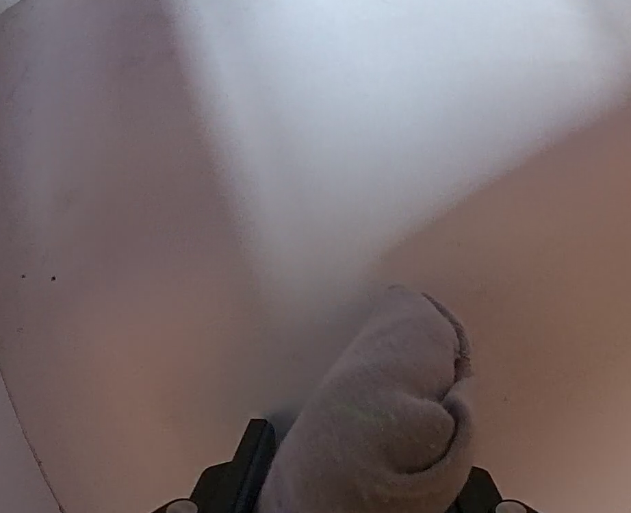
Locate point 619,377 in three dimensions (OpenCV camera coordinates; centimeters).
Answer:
(11.0, 4.0, 12.0)

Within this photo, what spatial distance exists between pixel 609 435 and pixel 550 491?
0.102 ft

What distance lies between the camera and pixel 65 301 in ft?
0.420

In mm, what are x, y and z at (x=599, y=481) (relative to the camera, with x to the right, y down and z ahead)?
(108, 82, 117)

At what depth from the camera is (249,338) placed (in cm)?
12.8

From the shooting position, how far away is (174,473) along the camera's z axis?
0.119 metres

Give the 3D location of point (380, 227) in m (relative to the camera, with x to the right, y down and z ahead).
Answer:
(0.019, -0.009, 0.127)

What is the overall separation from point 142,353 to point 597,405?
15.9 cm

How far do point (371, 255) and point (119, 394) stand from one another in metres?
0.093

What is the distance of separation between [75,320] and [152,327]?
30 millimetres

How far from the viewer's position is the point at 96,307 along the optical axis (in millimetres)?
127

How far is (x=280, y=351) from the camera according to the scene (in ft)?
0.420

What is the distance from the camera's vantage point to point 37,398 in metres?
0.126

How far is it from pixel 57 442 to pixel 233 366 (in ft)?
0.251

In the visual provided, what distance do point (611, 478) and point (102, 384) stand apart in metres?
0.191

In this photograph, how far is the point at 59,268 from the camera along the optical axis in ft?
0.427

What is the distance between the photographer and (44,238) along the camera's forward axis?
132 millimetres

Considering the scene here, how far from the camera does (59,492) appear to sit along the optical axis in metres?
0.120
